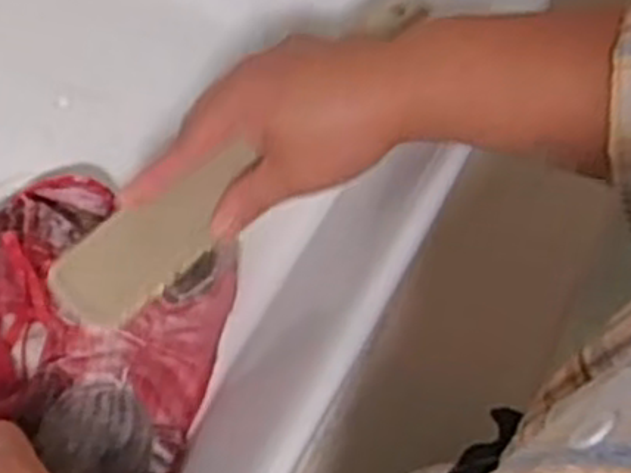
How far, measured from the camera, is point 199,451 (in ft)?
1.555

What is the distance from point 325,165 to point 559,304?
0.214m

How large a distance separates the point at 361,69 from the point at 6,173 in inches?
9.00

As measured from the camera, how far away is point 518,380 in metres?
0.588

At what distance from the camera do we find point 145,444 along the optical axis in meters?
0.457

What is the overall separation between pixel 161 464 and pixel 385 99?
0.628ft

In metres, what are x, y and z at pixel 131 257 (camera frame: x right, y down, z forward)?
(-0.088, 0.009, 0.477)

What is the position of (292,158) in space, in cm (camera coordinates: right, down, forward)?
(-1.2, -3.4, 46.0)

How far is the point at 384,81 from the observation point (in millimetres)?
451

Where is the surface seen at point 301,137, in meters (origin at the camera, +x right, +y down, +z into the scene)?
(-0.008, -0.043, 0.457)

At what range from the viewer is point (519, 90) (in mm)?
438

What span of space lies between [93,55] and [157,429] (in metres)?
0.247

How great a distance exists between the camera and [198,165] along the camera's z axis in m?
0.477

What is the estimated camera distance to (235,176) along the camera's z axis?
19.14 inches

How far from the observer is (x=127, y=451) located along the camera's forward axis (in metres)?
0.449

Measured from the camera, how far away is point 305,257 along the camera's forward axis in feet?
1.749
